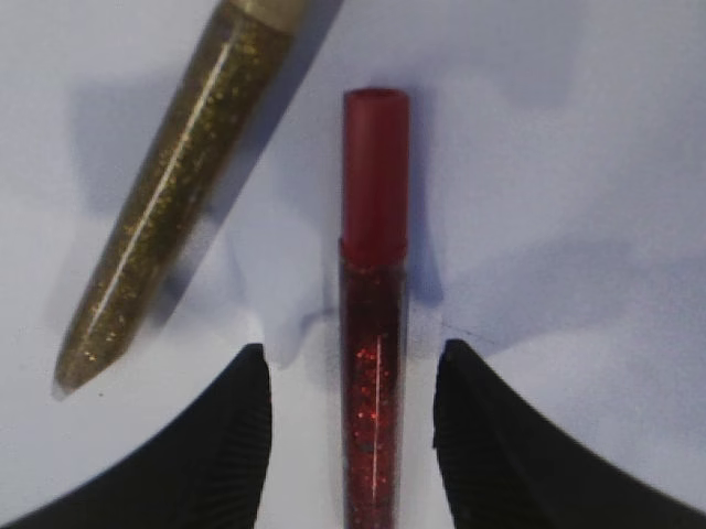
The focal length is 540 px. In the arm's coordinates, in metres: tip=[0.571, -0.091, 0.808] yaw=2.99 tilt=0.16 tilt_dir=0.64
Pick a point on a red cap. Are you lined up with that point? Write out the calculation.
Red cap: pixel (376, 148)
Where the gripper would land: (349, 357)
Error right in the picture ≈ 0.005 m
Error up in the picture ≈ 0.049 m
Picture right, in the arm's axes = (cos(yaw), sin(yaw)) = (cos(2.99), sin(2.99)) = (-0.989, 0.151)
Picture up, in the arm's axes = (-sin(yaw), cos(yaw)) = (-0.151, -0.989)
Move = error right × picture right + error up × picture up = 0.005 × (-0.989, 0.151) + 0.049 × (-0.151, -0.989) = (-0.012, -0.048) m
New position = tip + move = (0.571, -0.091) + (-0.012, -0.048) = (0.559, -0.139) m
Length of the move = √((-0.012)² + (-0.048)²) = 0.049 m
Lined up (within 0.02 m)? 0.049 ≥ 0.02, so no
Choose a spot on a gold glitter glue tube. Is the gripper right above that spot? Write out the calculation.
Gold glitter glue tube: pixel (246, 39)
Where the gripper would land: (349, 357)
Error right in the picture ≈ -0.017 m
Error up in the picture ≈ 0.066 m
Picture right, in the arm's axes = (cos(yaw), sin(yaw)) = (cos(2.99), sin(2.99)) = (-0.989, 0.151)
Picture up, in the arm's axes = (-sin(yaw), cos(yaw)) = (-0.151, -0.989)
Move = error right × picture right + error up × picture up = -0.017 × (-0.989, 0.151) + 0.066 × (-0.151, -0.989) = (0.007, -0.068) m
New position = tip + move = (0.571, -0.091) + (0.007, -0.068) = (0.578, -0.159) m
Length of the move = √(0.007² + (-0.068)²) = 0.068 m
Lined up (within 0.02 m)? 0.068 ≥ 0.02, so no
